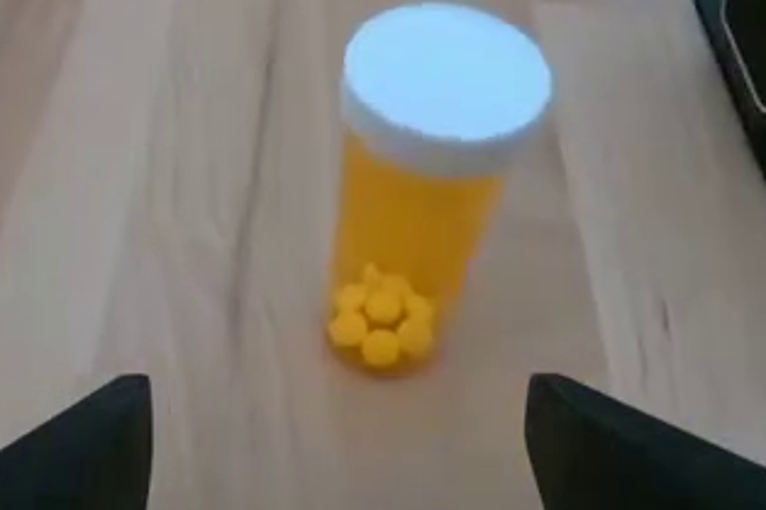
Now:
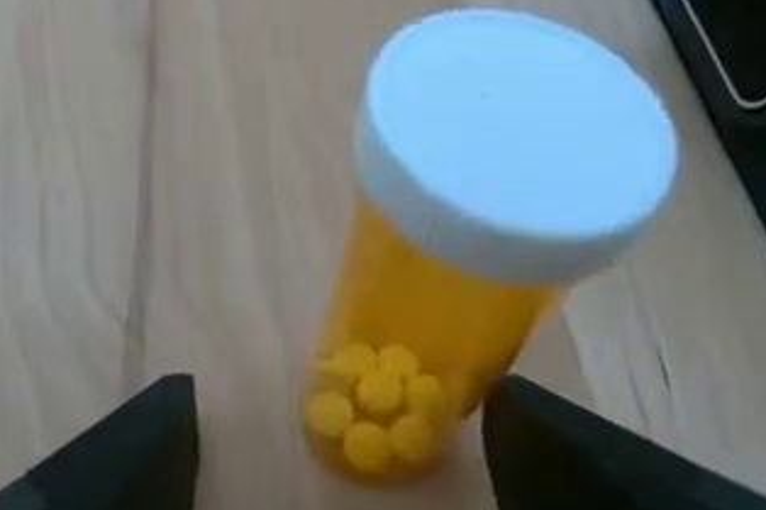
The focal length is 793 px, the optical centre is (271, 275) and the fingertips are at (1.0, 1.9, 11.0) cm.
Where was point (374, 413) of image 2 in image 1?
[382, 322]
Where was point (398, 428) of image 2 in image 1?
[402, 330]
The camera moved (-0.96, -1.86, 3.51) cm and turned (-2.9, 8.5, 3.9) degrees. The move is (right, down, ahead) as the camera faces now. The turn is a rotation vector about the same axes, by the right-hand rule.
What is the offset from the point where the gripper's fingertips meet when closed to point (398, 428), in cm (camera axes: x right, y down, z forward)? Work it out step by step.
Same point in image 1: (402, 330)
Lens distortion: small
Corrected for the turn = (402, 330) rotated by (2.9, -8.5, -3.9) degrees = (285, 284)
Parallax in y = 284 - 428 = -144 px
Pixels from centre = 284 - 275 = 9 px
Depth = (focal length · move down - pixels from centre · move ahead) / parallax = (793 · (-1.86) - 9 · 3.51) / (-144) = (-1474.98 - 31.59) / (-144) = -1506.57 / (-144) = 10.5 cm
Right of the camera = (x - centre x) · depth / focal length = (398 - 271) · 10.5 / 793 = 1.7 cm
Down from the camera = (y - centre y) · depth / focal length = (428 - 275) · 10.5 / 793 = 2.0 cm
From the fingertips = (right, down, depth) - fingertips = (1.7, 2.0, 10.5) - (1.0, 1.9, 11.0) = (0.7, 0.1, -0.5) cm
Between the fingers? yes
